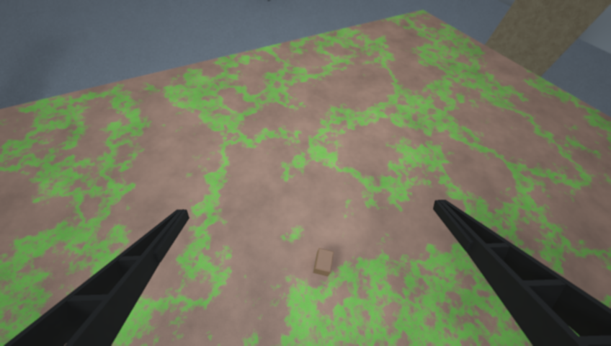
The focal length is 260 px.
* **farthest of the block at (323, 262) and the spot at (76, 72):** spot at (76, 72)
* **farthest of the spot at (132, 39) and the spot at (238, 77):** spot at (132, 39)
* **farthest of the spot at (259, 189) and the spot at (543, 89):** spot at (543, 89)
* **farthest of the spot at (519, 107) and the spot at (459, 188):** spot at (519, 107)
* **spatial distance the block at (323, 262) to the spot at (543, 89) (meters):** 0.707
